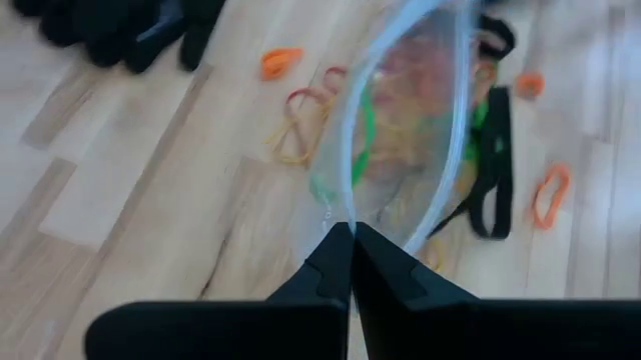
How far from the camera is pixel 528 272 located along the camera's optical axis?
0.31 meters

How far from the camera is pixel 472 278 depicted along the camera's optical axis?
0.967ft

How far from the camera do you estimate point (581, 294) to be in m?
0.32

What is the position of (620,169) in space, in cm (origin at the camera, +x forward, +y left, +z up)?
(36.8, -34.1, 1.5)

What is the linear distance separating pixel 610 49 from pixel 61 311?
0.63 metres

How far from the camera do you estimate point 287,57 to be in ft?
0.98

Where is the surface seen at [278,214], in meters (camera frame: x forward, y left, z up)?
(0.268, 0.036, -0.026)

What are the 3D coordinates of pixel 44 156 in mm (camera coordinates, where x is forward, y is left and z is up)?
(237, 206, 19)

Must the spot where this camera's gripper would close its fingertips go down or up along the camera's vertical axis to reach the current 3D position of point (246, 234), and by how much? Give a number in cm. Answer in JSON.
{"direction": "down", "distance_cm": 2.2}

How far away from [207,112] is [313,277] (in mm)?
241

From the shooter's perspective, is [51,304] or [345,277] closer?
[345,277]

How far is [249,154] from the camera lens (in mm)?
274

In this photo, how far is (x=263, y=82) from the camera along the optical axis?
0.957 ft

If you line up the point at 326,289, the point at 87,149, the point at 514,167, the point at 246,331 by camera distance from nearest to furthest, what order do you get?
1. the point at 246,331
2. the point at 326,289
3. the point at 87,149
4. the point at 514,167

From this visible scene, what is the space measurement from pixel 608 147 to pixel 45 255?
0.55m

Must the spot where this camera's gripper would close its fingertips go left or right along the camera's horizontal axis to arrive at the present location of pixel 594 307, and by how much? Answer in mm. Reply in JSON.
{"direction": "right", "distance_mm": 19}

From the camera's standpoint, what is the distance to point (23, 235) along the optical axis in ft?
0.73

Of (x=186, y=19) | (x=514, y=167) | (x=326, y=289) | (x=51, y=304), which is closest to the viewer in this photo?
(x=326, y=289)

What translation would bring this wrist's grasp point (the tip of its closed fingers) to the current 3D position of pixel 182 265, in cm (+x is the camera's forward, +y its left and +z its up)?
(13.3, 11.5, -4.3)

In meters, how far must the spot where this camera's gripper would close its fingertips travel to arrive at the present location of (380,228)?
0.18

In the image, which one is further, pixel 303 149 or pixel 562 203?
pixel 562 203

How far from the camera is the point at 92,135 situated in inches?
9.78

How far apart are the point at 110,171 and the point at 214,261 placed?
105 millimetres

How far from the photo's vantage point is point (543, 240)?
32.2cm

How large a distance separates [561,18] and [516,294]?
34.9 cm

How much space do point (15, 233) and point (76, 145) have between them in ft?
0.24
